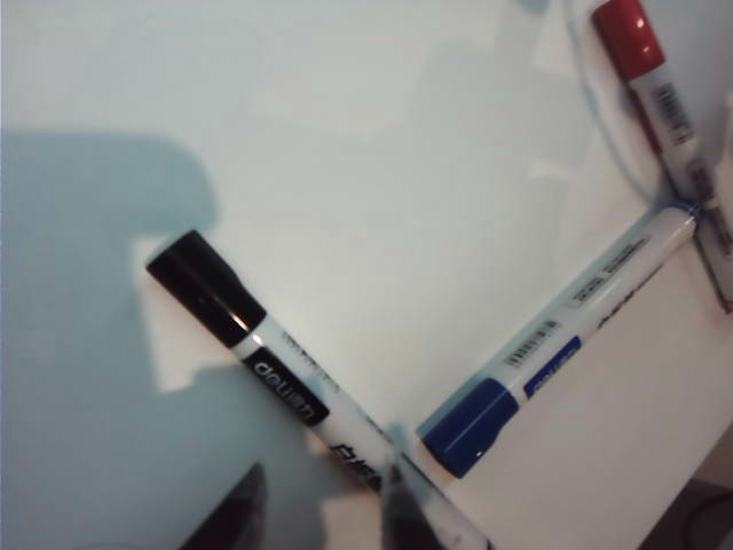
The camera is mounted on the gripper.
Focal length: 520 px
If you stood facing the lens, would the red cap at column 622, row 22 be on your right compared to the black cap at column 189, row 268?
[1] yes
[2] no
Answer:
[2] no
Of the two ends of the x-interval covering the black cap at column 189, row 268 and the red cap at column 622, row 22, which, right or left, is set by the black cap at column 189, row 268?
[1] right
[2] left
Answer:
[2] left
